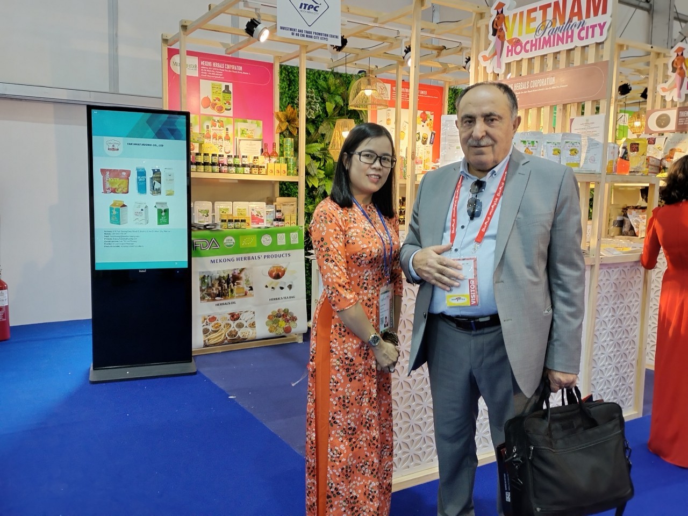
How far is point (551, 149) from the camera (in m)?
3.16
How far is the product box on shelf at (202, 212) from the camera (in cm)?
560.5
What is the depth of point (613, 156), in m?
3.58
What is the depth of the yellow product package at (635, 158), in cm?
422.7
